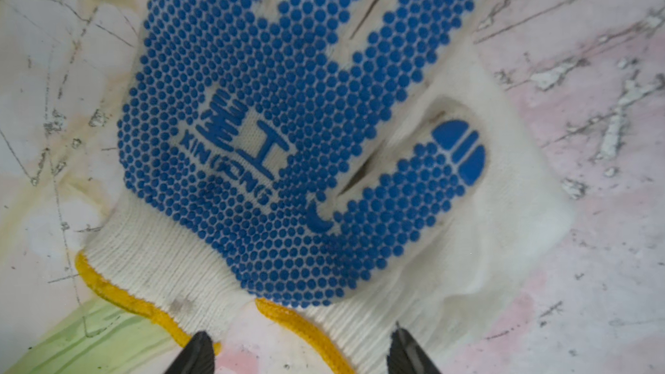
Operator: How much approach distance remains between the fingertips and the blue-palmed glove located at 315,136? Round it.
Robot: approximately 5 centimeters
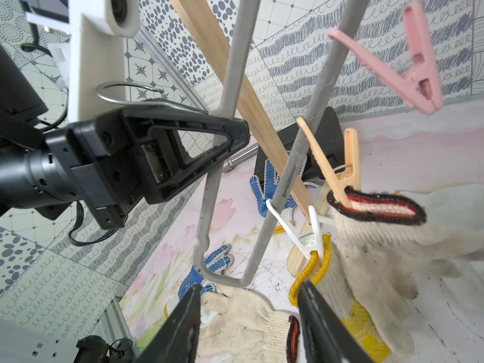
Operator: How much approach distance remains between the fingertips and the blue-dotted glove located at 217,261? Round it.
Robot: approximately 29 centimeters
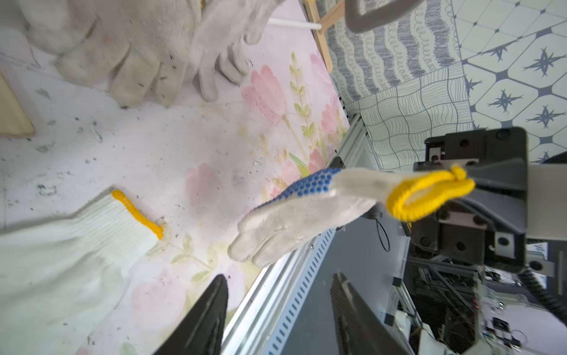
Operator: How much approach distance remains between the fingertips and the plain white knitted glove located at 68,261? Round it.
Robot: approximately 7 centimeters
